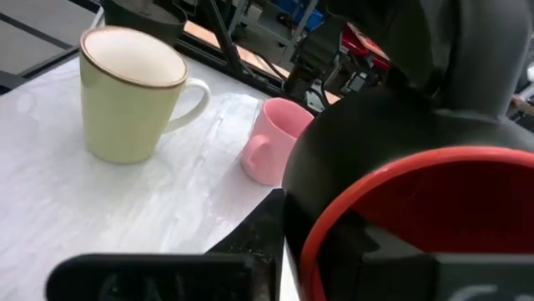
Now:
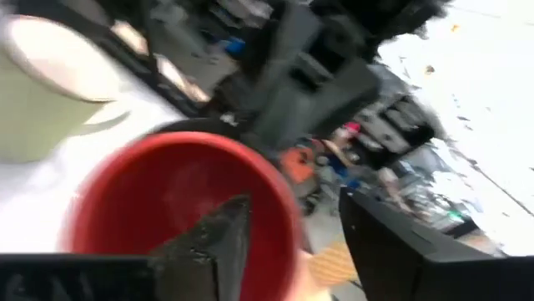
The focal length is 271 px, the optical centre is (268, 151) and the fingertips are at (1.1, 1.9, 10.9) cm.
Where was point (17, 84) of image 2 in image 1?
[101, 89]
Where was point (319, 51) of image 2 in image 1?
out of view
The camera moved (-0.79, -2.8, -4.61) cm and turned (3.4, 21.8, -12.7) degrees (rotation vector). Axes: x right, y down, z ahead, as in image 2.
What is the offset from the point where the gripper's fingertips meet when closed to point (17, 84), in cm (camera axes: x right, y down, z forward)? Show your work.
Match in image 1: (101, 89)
Lens distortion: small
Without the rotation = (101, 89) rotated by (-3.4, -21.8, 12.7) degrees = (-62, 22)
Disparity in x = -62 − 17 = -79 px
Pixels from centre = -62 − 268 = -330 px
Depth = (focal length × move right − pixels from centre × move ahead) ÷ disparity = (271 × (-0.79) − (-330) × (-4.61)) ÷ (-79) = (-214.09 − 1521.3) ÷ (-79) = -1735.39 ÷ (-79) = 22.0 cm
Right of the camera ≈ -20.8 cm
Down from the camera ≈ -5.5 cm
Offset = (right, down, depth) − fingertips = (-20.8, -5.5, 22.0) − (1.1, 1.9, 10.9) = (-21.9, -7.4, 11.1) cm
If I closed now, would that point be between the fingertips? no
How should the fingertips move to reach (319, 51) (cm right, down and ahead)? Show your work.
Match in image 1: out of view, so can't triangulate
Depth ≈ 17.4 cm
Right of the camera = (x − centre x) × depth ÷ focal length = (319 − 268) × 17.4 ÷ 271 = 3.3 cm
Down from the camera = (y − centre y) × depth ÷ focal length = (51 − 151) × 17.4 ÷ 271 = -6.4 cm
Offset = (right, down, depth) − fingertips = (3.3, -6.4, 17.4) − (1.1, 1.9, 10.9) = (2.2, -8.3, 6.5) cm
If I closed now, would that point be between the fingertips? no
